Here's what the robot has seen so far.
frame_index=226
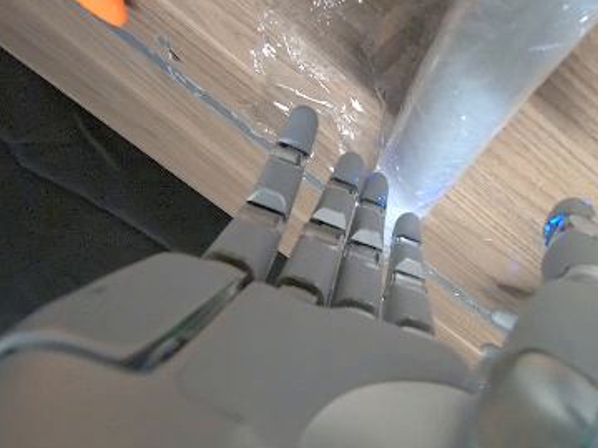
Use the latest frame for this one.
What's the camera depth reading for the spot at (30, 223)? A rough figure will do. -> 58 cm.
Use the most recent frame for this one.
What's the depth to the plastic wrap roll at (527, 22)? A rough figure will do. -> 10 cm.
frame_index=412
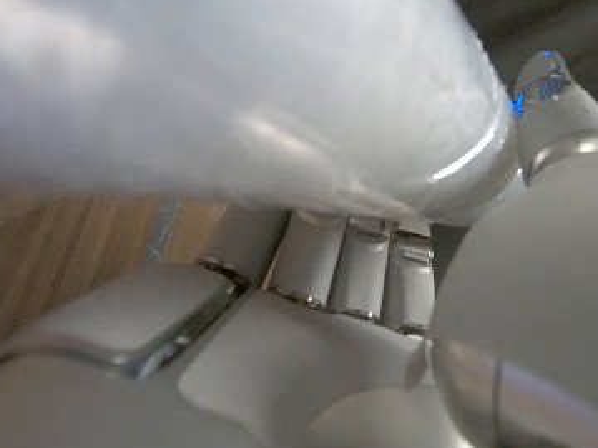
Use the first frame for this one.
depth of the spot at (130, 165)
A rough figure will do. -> 62 cm.
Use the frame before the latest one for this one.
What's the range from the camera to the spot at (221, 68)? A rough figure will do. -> 31 cm.
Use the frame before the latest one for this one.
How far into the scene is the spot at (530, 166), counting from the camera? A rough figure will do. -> 18 cm.
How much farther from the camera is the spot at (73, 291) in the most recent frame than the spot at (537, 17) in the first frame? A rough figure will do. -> 12 cm.
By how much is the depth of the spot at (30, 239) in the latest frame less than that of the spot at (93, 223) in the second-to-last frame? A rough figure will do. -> 40 cm.
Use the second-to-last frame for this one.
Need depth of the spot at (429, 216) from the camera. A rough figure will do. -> 28 cm.
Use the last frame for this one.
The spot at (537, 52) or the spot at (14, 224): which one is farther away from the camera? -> The spot at (537, 52).
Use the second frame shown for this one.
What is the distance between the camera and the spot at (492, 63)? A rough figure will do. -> 61 cm.
